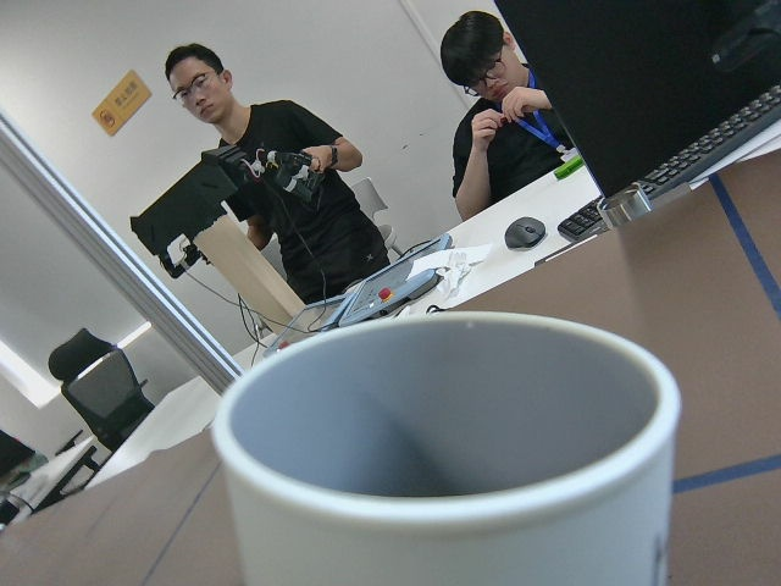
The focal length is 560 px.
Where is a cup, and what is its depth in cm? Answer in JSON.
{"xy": [452, 448], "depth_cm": 14.9}
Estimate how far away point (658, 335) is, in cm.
48.2
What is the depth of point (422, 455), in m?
0.150
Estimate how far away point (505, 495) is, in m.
0.079
